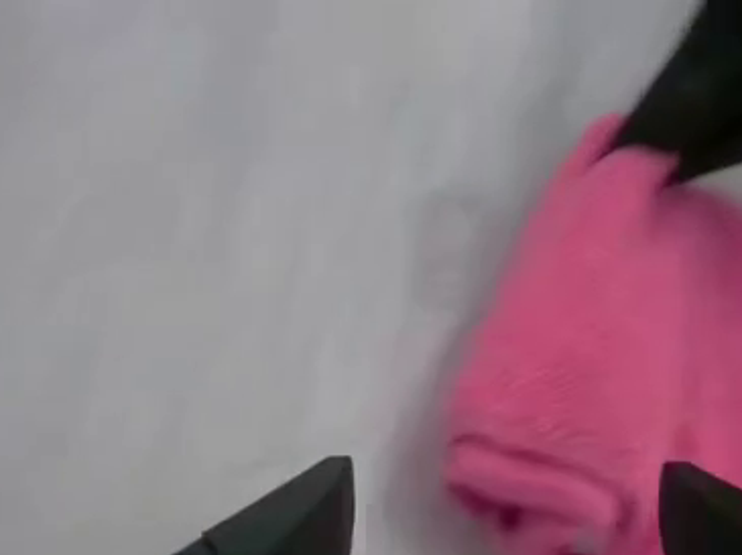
Distance from the fingertips to the small bright pink looped-pile towel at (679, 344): 10 cm.
